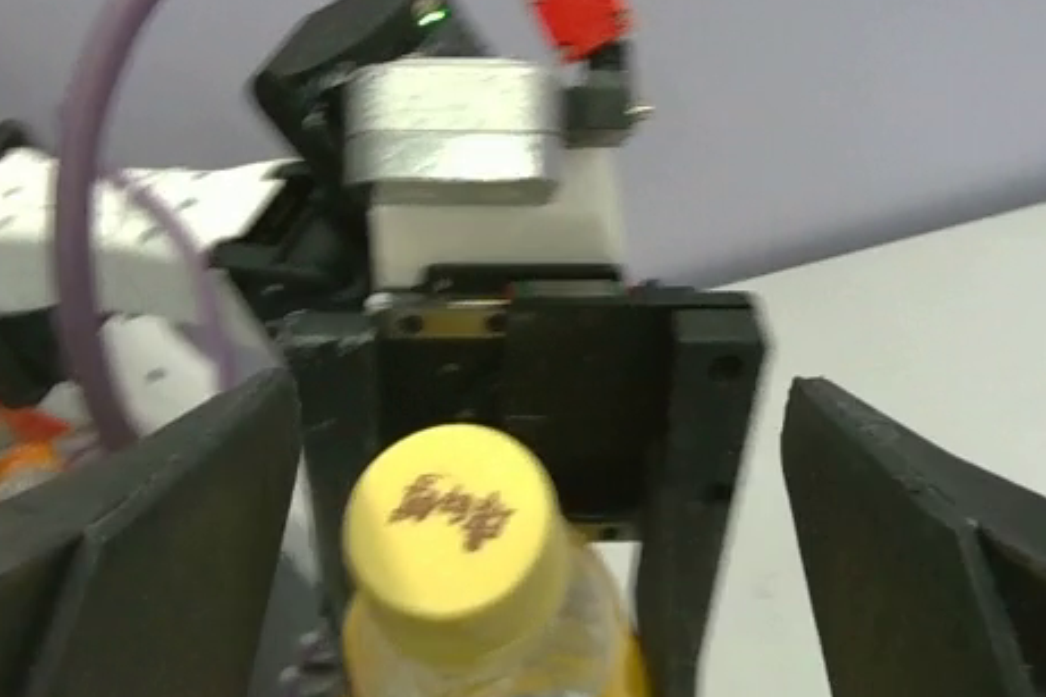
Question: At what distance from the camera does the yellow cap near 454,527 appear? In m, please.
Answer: 0.137 metres

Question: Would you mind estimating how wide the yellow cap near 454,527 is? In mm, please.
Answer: 30 millimetres

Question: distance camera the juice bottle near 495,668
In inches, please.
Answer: 5.8 inches

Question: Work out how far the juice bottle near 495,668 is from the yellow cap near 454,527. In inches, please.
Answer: 1.0 inches

